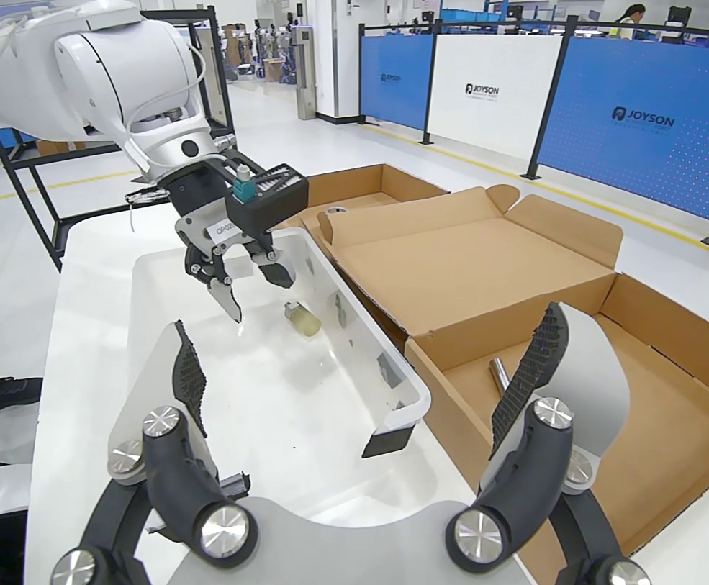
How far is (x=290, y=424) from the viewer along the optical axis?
1.082ft

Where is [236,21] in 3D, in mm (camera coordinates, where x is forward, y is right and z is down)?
(4955, -1733, -3907)

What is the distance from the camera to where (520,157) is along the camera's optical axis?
10.146 feet

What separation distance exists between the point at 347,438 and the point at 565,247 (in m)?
0.407

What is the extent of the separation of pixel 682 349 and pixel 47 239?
164.9 centimetres

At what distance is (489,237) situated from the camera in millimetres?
516

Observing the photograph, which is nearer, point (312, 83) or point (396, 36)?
point (396, 36)

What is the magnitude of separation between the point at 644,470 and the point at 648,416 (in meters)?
0.068

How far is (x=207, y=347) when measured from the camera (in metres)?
0.412

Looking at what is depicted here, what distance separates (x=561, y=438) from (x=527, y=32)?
3.828 m

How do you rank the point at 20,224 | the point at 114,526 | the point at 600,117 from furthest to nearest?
the point at 600,117 > the point at 20,224 > the point at 114,526

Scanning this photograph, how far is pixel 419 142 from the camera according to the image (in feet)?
12.534

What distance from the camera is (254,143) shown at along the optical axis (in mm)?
3675

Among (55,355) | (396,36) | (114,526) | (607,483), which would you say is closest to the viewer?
(114,526)

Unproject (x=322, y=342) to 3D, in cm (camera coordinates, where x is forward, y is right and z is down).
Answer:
(41.5, -4.2, 6.1)

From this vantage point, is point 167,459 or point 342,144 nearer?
point 167,459

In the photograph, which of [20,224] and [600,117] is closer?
[20,224]

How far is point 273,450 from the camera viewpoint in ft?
1.014

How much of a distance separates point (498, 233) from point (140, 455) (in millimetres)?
539

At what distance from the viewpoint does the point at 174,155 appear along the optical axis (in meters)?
0.315

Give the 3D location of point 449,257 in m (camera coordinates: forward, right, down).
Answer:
(0.471, 0.127, -0.047)

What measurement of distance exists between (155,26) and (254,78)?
239.12 inches

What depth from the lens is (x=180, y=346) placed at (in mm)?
105
